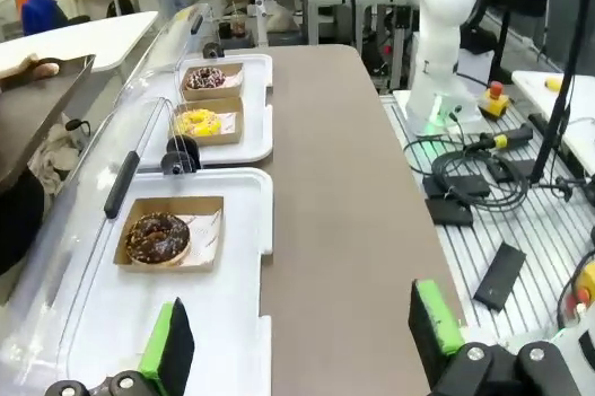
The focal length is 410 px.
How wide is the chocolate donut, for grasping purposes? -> That'd be about 9.3 centimetres.
